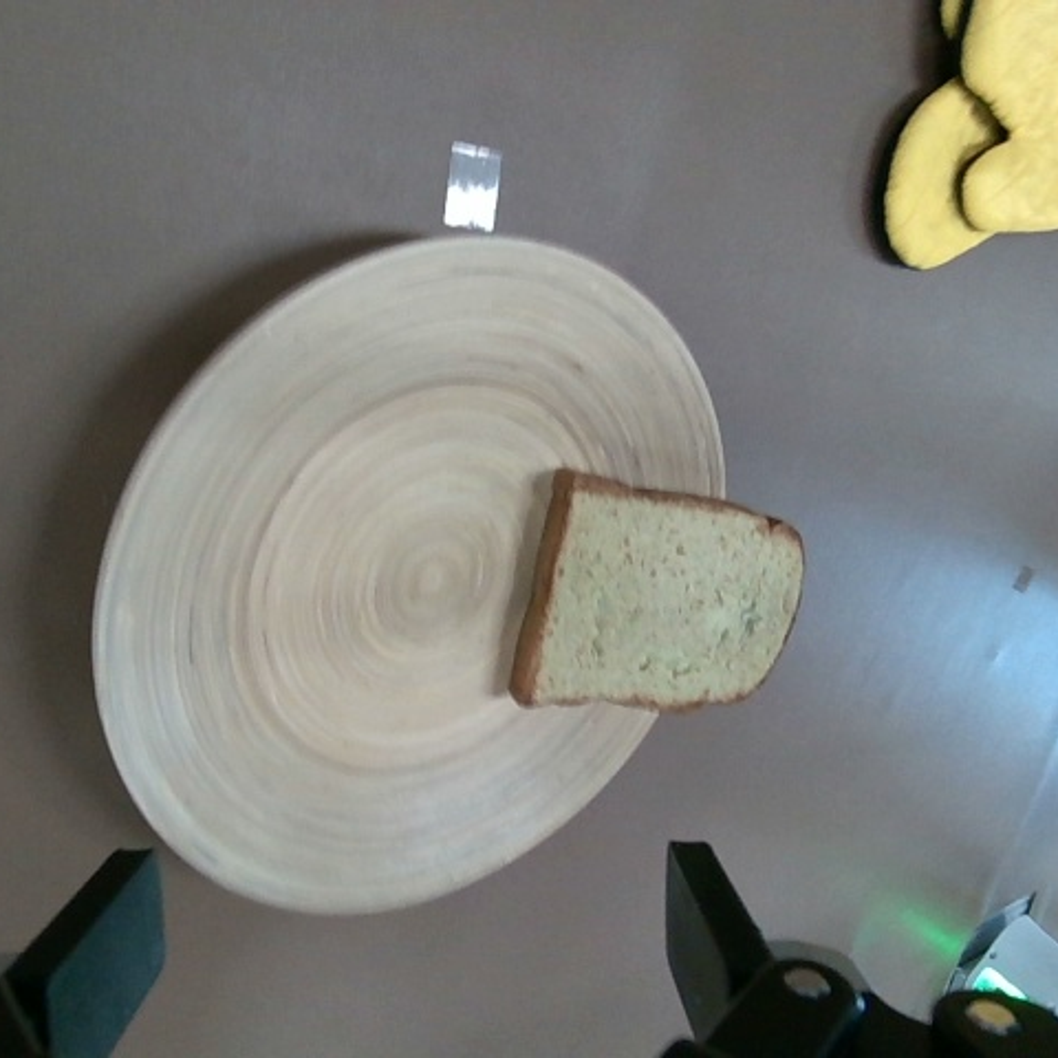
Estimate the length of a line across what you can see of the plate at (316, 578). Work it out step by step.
True span ≈ 28.9 cm
Endpoints: (295, 909), (499, 238)
Span in the image = √((499 - 295)² + (909 - 238)²) = 701 px
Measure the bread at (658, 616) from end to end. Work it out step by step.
True span ≈ 11.0 cm
Endpoints: (641, 707), (683, 495)
Span in the image = √((683 - 641)² + (707 - 495)²) = 216 px
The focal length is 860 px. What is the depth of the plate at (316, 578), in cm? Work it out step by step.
Distance = focal length × true span / span in the image = 860 × 28.9 / 701 = 35.5 cm
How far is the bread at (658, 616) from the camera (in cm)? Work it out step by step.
Distance = focal length × true span / span in the image = 860 × 11.0 / 216 = 43.8 cm
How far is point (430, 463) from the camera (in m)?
0.36
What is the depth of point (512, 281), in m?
0.33
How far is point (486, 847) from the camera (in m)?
0.43
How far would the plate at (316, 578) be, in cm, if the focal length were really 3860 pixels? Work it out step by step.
Distance = focal length × true span / span in the image = 3860 × 28.9 / 701 = 159.1 cm
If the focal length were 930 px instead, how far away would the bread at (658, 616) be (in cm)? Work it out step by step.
Distance = focal length × true span / span in the image = 930 × 11.0 / 216 = 47.4 cm
